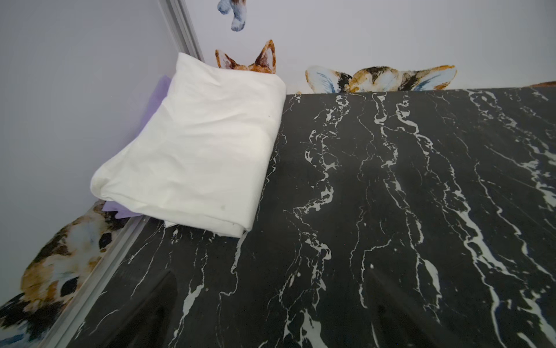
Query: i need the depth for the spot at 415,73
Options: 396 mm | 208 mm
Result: 396 mm
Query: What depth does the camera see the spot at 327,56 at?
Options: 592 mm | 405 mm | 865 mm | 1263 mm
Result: 405 mm
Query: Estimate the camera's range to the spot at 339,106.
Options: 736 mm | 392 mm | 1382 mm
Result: 392 mm
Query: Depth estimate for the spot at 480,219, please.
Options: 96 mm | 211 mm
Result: 211 mm
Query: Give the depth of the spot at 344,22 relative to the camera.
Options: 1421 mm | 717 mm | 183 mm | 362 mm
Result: 362 mm
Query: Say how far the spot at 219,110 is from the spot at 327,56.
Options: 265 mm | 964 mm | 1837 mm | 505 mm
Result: 265 mm
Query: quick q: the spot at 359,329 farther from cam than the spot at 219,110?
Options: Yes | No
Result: No
